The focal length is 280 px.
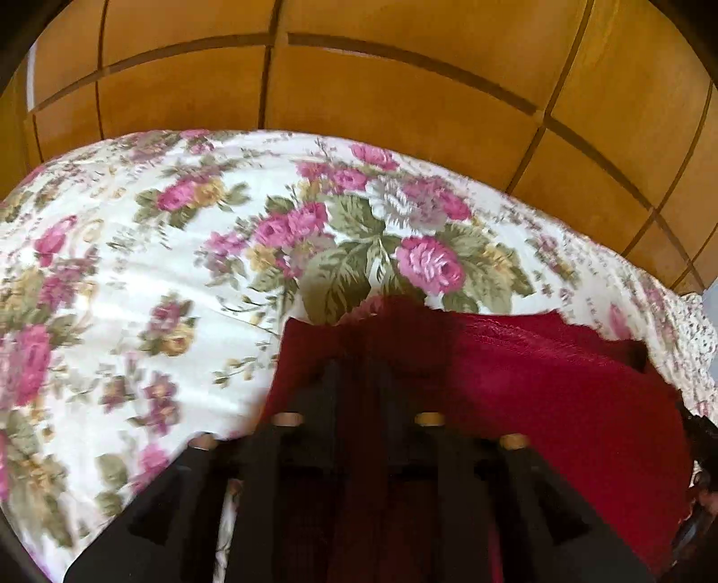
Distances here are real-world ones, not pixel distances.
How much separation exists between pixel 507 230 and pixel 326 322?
0.211 meters

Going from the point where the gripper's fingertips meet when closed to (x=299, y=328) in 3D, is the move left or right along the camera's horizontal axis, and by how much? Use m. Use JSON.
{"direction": "left", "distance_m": 0.029}

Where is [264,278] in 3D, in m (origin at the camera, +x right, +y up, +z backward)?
(-0.056, 0.011, -0.159)

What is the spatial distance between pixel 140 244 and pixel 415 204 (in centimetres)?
22.5

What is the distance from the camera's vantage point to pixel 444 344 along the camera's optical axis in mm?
140

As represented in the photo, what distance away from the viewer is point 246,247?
0.550 feet

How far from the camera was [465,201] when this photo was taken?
26.3 cm

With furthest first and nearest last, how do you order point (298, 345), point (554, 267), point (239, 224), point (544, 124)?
point (544, 124) → point (554, 267) → point (239, 224) → point (298, 345)

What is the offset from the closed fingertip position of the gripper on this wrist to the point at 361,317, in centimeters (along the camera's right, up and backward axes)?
(0.2, 2.3, -2.8)

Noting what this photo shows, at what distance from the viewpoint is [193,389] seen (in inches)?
4.34

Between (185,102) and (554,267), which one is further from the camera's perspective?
(185,102)

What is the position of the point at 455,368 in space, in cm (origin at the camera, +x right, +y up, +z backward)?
(5.0, -3.7, -13.3)

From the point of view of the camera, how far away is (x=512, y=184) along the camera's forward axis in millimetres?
365

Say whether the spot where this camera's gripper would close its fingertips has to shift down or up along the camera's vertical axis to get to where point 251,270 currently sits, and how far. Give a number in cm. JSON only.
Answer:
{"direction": "up", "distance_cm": 5.1}

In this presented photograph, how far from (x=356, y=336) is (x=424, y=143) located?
1.091 ft

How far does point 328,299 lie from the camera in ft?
0.529

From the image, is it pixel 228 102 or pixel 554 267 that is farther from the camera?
pixel 228 102

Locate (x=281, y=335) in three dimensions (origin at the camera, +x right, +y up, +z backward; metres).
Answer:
(-0.041, -0.020, -0.141)

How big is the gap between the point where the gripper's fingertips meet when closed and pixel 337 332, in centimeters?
2.1

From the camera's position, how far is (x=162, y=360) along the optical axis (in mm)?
113

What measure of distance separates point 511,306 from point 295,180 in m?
0.203

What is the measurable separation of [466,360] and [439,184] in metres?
0.222

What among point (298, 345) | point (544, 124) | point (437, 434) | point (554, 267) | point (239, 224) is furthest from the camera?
point (544, 124)

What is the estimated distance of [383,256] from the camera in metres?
0.188

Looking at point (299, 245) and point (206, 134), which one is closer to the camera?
point (299, 245)

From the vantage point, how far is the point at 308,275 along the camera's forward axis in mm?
167

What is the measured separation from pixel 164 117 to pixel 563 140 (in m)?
0.650
